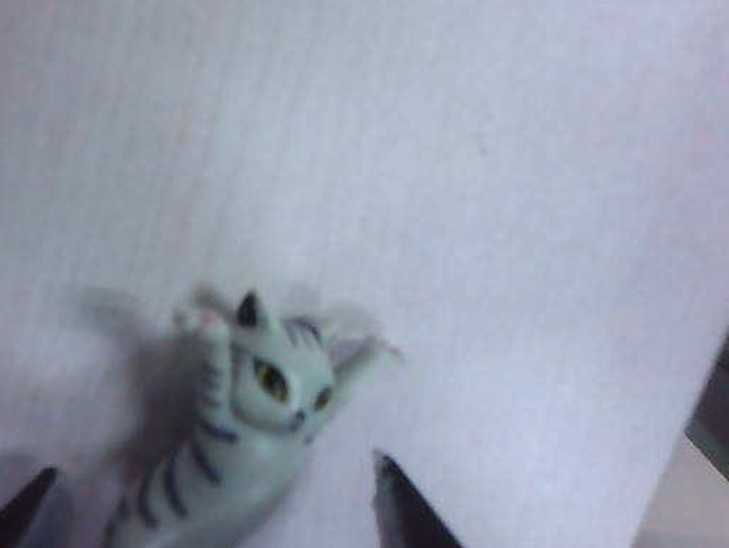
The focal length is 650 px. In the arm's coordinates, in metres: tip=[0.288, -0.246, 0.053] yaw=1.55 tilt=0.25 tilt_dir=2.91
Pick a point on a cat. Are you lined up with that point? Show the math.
Cat: pixel (242, 431)
Going straight down, the gripper lands at: (220, 475)
Offset right in the picture: about 0.003 m
Offset up in the picture: about 0.007 m
Picture right, in the arm's axes = (cos(yaw), sin(yaw)) = (cos(1.55), sin(1.55)) = (0.021, 1.000)
Picture up, in the arm's axes = (-sin(yaw), cos(yaw)) = (-1.000, 0.021)
Move = offset right * picture right + offset up * picture up = 0.003 * (0.021, 1.000) + 0.007 * (-1.000, 0.021) = (-0.007, 0.003) m
Target = tip + move = (0.288, -0.246) + (-0.007, 0.003) = (0.281, -0.243) m
Distance to move = sqrt((-0.007)^2 + 0.003^2) = 0.008 m
Lined up (within 0.02 m)? 0.008 < 0.02, so yes
